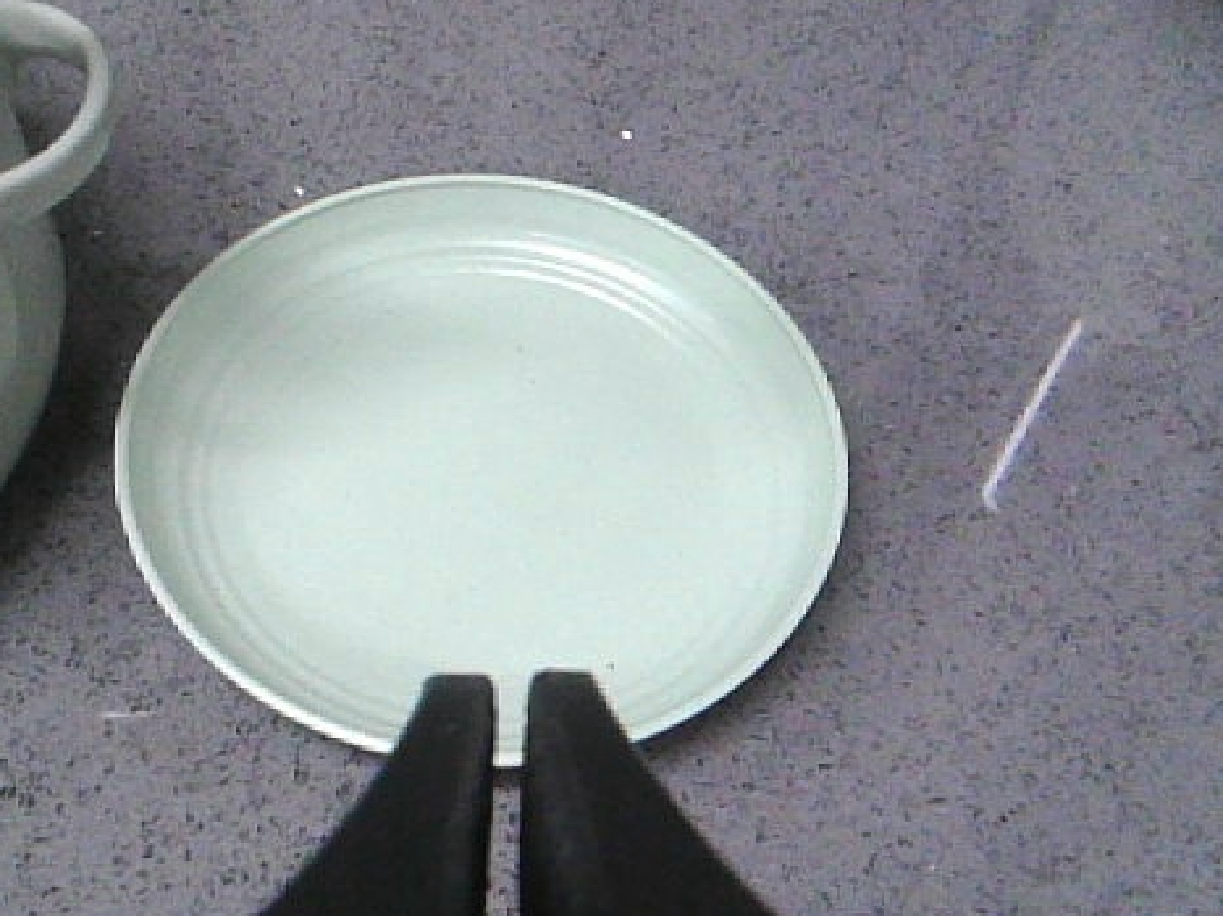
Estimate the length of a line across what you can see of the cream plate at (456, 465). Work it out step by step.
Physical size ≈ 19.4 cm
Opposite edges: (118, 425), (842, 511)
Apparent size = √((842 − 118)² + (511 − 425)²) = 729 px
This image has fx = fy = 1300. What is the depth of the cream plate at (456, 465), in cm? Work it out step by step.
Distance = focal length × physical size ÷ apparent size = 1300 × 19.4 ÷ 729 = 34.6 cm
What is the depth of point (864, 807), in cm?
32.8
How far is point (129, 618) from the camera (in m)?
0.345
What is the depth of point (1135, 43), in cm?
53.1
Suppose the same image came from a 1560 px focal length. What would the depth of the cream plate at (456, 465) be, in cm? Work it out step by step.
Distance = focal length × physical size ÷ apparent size = 1560 × 19.4 ÷ 729 = 41.5 cm
